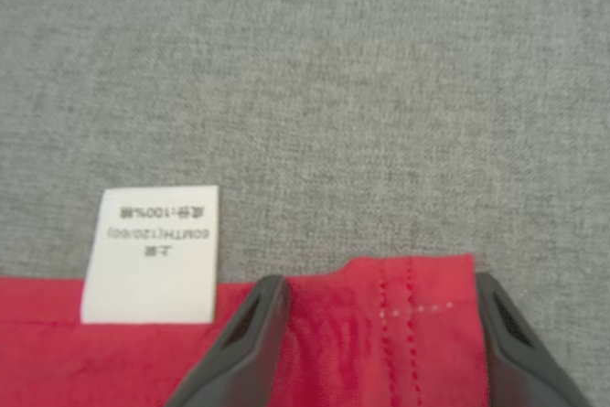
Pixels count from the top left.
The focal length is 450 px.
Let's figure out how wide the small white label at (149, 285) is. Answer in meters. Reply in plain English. Roughly 0.025 m.
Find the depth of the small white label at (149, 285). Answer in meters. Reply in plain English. The depth is 0.088 m.
